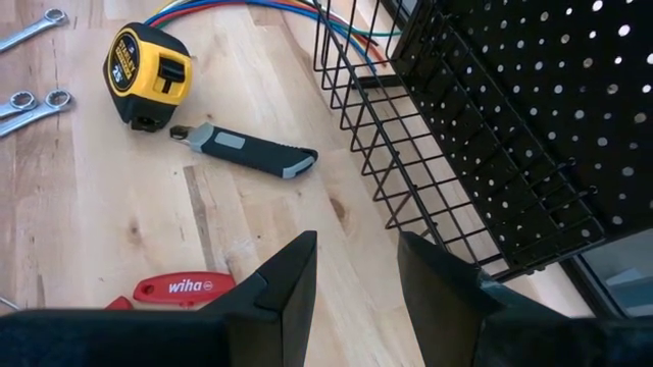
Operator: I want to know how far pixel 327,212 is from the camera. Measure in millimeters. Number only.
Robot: 338
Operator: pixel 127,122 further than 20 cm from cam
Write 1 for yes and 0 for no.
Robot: 1
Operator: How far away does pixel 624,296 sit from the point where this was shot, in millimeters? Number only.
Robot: 350
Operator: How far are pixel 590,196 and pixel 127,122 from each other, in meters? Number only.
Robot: 0.399
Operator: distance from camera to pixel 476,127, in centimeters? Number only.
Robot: 32.5
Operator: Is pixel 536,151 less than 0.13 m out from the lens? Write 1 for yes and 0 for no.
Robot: 0
